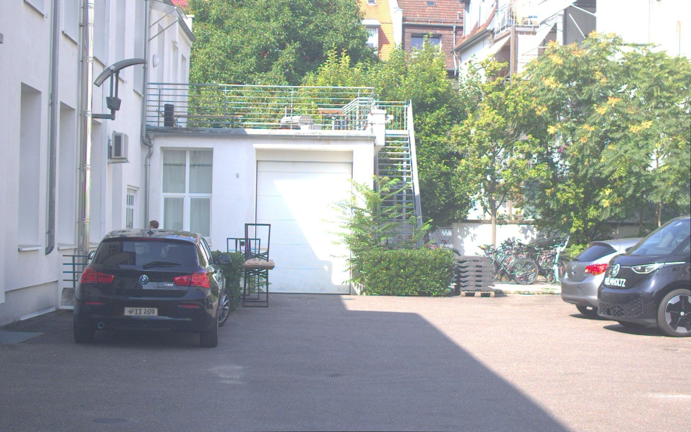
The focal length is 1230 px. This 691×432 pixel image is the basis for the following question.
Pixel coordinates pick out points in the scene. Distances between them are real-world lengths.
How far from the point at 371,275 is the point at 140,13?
8.44 metres

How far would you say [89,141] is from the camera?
875 inches

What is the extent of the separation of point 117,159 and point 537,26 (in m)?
36.0

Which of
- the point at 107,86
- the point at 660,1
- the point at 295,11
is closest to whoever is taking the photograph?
the point at 107,86

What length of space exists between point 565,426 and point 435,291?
19.3 meters

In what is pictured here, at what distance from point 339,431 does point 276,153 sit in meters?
22.5

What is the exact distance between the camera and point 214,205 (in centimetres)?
3145

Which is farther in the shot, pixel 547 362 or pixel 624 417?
pixel 547 362

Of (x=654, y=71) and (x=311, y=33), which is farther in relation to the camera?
(x=311, y=33)

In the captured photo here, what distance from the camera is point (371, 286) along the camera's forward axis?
101 ft

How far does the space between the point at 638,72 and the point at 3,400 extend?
31.3 meters

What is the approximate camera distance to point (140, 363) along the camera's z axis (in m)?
14.0

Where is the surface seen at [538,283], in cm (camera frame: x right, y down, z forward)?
(511, 186, 3226)

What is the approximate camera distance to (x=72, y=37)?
20.6 metres

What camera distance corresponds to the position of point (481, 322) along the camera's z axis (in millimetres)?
20205

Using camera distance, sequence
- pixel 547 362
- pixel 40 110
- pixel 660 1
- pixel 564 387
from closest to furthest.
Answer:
pixel 564 387
pixel 547 362
pixel 40 110
pixel 660 1

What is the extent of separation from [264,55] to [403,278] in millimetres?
32975

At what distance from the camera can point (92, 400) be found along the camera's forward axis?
10.3 metres

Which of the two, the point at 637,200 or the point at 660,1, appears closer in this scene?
the point at 637,200

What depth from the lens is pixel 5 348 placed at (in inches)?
554

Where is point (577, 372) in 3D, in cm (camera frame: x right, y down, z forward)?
(250, 170, 1317)

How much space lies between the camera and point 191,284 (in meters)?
14.8

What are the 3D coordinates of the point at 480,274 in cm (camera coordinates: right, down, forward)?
(325, 147, 2929)
